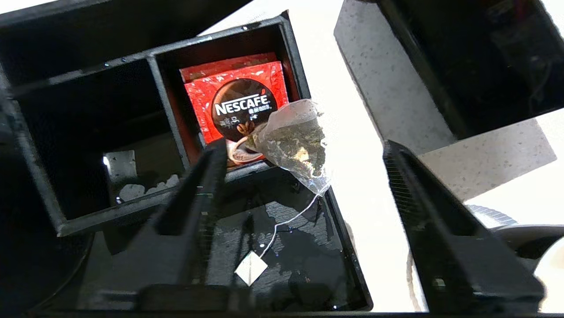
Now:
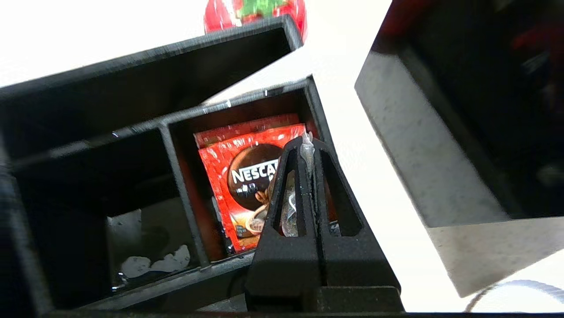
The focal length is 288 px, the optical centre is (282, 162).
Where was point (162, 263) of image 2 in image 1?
[155, 189]
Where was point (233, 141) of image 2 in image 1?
[216, 76]
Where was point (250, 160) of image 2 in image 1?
[231, 94]
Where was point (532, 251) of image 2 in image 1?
[482, 185]
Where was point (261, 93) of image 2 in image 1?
[239, 28]
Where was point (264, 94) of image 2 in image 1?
[242, 28]
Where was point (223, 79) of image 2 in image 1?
[206, 18]
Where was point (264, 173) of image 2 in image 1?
[245, 106]
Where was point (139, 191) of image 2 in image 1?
[131, 126]
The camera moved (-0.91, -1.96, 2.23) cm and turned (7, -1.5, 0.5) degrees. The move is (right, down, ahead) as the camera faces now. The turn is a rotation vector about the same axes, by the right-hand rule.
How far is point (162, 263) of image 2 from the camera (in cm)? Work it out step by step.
Match in image 1: (155, 189)
Lens distortion: small
Without the rotation = (155, 189) rotated by (-7, 1.5, -0.5) degrees = (162, 226)
Disparity in y = 226 - 263 = -37 px
Pixels from centre = 226 - 162 = 64 px
Depth = (focal length × move down - pixels from centre × move ahead) / disparity = (288 × (-1.96) - 64 × 2.23) / (-37) = (-564.48 - 142.72) / (-37) = -707.2 / (-37) = 19.1 cm
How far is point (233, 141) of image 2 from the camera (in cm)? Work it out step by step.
Match in image 1: (216, 76)
Lens distortion: small
Without the rotation = (216, 76) rotated by (-7, 1.5, -0.5) degrees = (225, 114)
Disparity in y = 114 - 141 = -27 px
Pixels from centre = 114 - 162 = -48 px
Depth = (focal length × move down - pixels from centre × move ahead) / disparity = (288 × (-1.96) - (-48) × 2.23) / (-27) = (-564.48 - (-107.04)) / (-27) = -457.44 / (-27) = 16.9 cm
